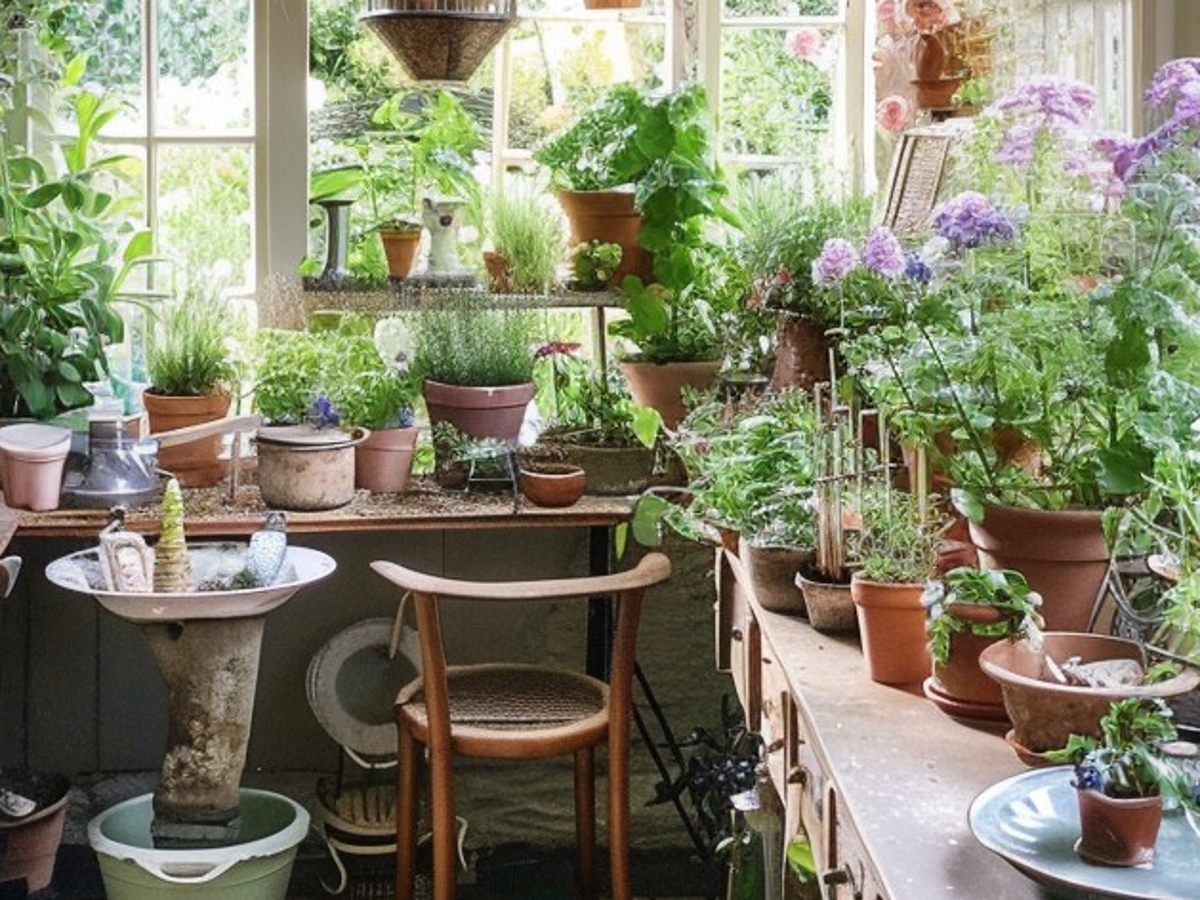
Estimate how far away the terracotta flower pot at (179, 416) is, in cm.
492.6
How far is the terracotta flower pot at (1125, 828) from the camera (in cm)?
211.7
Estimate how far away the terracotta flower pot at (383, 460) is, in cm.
480.9
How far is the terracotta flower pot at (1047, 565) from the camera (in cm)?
274.0
